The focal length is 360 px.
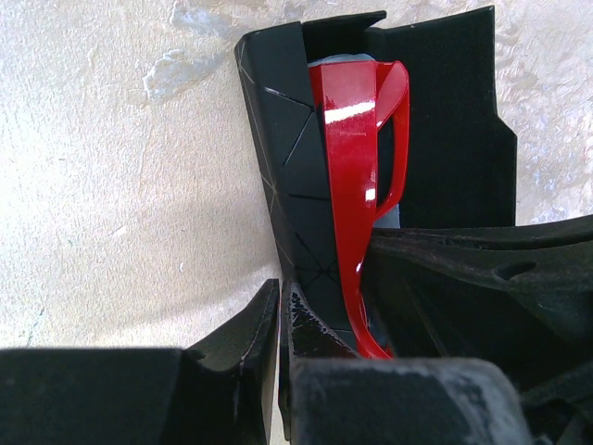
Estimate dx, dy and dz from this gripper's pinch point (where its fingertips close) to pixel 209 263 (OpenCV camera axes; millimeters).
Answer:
(-32, -8, 9)

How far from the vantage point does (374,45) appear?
0.478ft

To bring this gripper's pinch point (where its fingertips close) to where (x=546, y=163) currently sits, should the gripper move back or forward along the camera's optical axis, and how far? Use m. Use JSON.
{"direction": "forward", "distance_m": 0.067}

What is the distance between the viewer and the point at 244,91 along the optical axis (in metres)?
0.138

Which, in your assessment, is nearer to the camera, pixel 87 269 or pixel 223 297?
pixel 87 269

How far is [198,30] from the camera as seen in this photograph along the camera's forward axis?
5.27 inches

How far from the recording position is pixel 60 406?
2.9cm

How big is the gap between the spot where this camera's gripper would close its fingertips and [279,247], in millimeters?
18

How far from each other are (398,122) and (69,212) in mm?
130

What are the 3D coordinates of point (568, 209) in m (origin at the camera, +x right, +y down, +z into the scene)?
(0.175, -0.010, 0.233)

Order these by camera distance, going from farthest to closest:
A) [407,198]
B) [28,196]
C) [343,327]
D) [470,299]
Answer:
[407,198] → [343,327] → [28,196] → [470,299]

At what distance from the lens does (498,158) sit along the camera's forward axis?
0.173 meters

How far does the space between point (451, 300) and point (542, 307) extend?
32 mm

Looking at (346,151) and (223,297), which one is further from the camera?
(223,297)

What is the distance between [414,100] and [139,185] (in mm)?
122

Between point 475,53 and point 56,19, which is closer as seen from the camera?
point 56,19

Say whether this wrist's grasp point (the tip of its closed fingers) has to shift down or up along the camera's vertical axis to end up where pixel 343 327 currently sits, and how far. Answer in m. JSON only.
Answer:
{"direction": "down", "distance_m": 0.019}

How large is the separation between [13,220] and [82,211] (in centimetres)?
2.2

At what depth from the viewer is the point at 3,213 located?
126 millimetres

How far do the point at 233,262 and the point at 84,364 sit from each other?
0.425ft

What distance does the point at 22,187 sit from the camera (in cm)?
12.6

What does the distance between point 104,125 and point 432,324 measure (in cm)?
13.4

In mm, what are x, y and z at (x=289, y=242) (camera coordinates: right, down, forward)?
(-5, 7, 143)

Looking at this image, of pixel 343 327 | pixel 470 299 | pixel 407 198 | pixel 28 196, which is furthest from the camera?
pixel 407 198

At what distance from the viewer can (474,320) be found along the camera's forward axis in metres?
0.101

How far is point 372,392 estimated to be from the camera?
0.100ft

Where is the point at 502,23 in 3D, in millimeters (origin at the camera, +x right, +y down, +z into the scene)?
(103, -103, 181)
